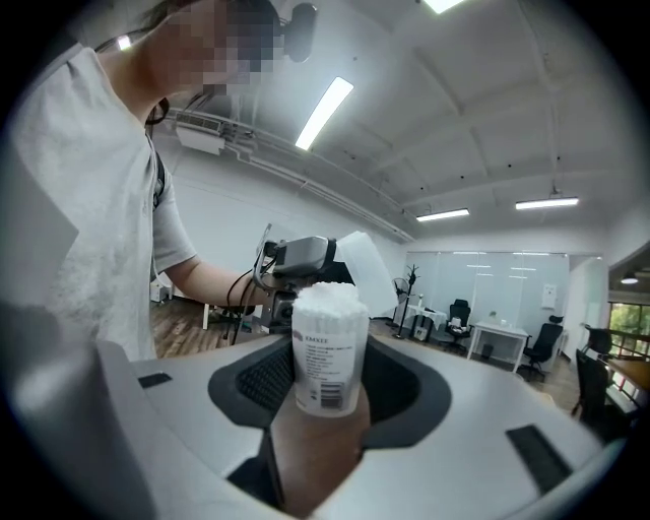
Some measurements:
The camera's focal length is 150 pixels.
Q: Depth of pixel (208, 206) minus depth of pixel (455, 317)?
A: -0.51 metres.
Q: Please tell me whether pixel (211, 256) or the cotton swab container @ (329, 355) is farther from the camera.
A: Pixel (211, 256).
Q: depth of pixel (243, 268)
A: 2.61 metres.
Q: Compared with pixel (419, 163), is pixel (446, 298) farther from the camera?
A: Yes.
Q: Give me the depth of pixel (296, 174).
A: 2.51 metres.
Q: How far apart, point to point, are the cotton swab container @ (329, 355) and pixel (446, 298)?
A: 4.41 metres.
